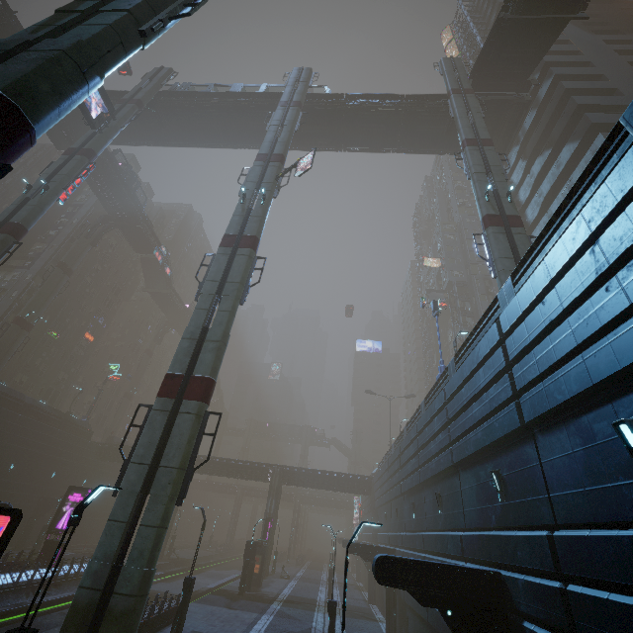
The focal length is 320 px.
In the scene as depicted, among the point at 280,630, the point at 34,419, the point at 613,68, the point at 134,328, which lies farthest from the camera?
the point at 134,328

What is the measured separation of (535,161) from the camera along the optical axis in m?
30.1

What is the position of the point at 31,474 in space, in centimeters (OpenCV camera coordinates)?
(-3260, 1802, 3616)

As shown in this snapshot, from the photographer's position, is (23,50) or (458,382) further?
(458,382)

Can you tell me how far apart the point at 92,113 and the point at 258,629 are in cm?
3852

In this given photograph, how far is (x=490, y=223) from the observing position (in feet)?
61.1

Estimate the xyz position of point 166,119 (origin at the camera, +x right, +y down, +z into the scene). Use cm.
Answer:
(-1676, -2207, 3541)

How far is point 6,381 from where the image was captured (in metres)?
42.0

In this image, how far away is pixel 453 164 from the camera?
68.8 m

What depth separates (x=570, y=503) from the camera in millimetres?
7012

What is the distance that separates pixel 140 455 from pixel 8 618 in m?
17.3

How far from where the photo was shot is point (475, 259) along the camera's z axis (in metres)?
53.0

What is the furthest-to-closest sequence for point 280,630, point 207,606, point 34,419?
point 34,419, point 207,606, point 280,630

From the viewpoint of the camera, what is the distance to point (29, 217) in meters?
20.7

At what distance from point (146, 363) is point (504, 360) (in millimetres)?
66283

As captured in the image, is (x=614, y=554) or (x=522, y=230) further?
(x=522, y=230)

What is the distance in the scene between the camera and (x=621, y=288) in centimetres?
588

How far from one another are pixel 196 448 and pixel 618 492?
12299 mm

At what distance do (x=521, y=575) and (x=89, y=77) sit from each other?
15.3 meters

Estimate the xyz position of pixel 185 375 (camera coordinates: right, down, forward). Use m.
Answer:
(-5.65, 2.54, 13.64)

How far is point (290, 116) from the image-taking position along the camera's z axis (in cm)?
2719

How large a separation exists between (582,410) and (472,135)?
24.5 metres

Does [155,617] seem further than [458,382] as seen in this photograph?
Yes
